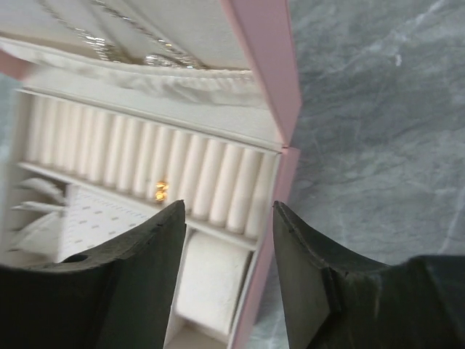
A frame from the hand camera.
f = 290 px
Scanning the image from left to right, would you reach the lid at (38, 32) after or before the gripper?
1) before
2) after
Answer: 1)
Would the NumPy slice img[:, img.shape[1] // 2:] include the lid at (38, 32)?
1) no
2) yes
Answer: 1)
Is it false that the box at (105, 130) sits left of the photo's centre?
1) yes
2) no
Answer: 2)
